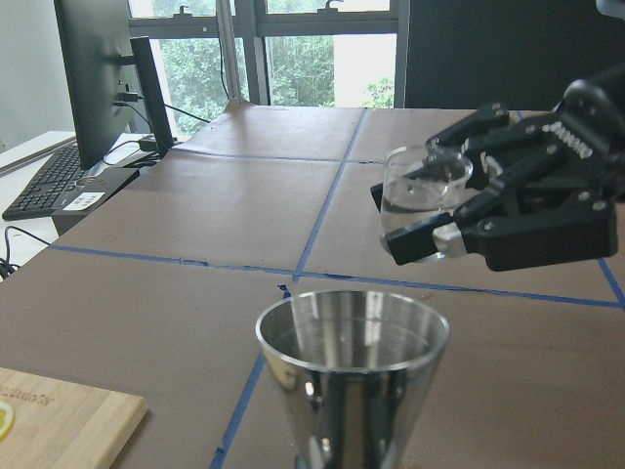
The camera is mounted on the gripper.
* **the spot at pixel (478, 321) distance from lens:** 20.5 inches
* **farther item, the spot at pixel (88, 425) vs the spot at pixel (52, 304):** the spot at pixel (52, 304)
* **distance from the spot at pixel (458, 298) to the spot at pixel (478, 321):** 1.7 inches
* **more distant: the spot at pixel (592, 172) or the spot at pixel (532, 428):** the spot at pixel (532, 428)
